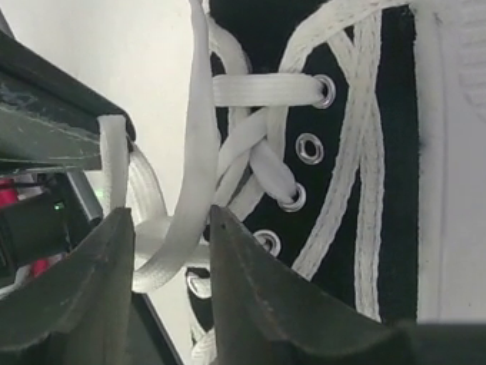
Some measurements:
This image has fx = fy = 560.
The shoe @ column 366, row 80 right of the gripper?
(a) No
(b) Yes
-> (b)
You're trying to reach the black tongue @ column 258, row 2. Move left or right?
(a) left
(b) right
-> (b)
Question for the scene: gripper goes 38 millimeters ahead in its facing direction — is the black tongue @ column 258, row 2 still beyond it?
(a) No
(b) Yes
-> (b)
